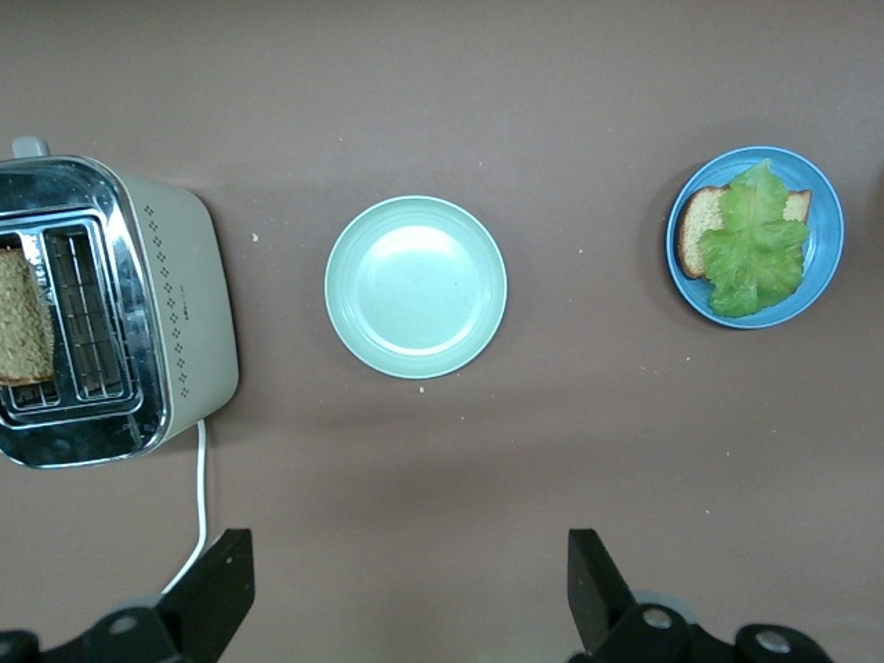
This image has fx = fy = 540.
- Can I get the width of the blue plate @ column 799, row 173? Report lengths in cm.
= 20.0
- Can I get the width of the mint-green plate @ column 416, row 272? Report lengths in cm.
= 19.9
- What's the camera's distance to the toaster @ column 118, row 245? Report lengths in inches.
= 16.5
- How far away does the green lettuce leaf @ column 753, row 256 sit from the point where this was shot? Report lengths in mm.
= 578
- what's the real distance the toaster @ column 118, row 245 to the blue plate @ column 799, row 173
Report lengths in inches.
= 27.1
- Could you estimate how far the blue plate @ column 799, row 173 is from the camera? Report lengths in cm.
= 59.6
